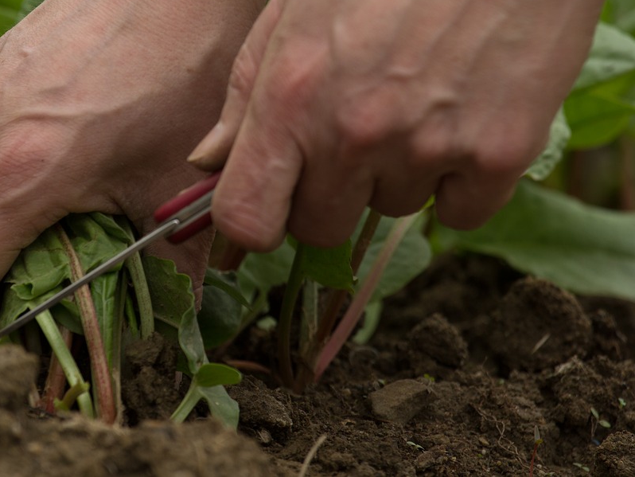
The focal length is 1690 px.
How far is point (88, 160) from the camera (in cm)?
53.8
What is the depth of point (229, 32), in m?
0.552
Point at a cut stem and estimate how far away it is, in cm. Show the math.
Pixel: (92, 336)
Edges: (60, 224), (113, 424)
Size in pixels = √((113 - 60)² + (424 - 224)²) = 207 px
Real size ≈ 6.5 cm
Depth = focal length × real size / size in pixels = 1690 × 6.5 / 207 = 53.1 cm
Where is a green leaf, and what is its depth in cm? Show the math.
Pixel: (186, 334)
Edges: (151, 256), (224, 425)
Size in pixels = √((224 - 151)² + (425 - 256)²) = 184 px
Real size ≈ 5.9 cm
Depth = focal length × real size / size in pixels = 1690 × 5.9 / 184 = 54.2 cm
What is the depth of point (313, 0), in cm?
48.4
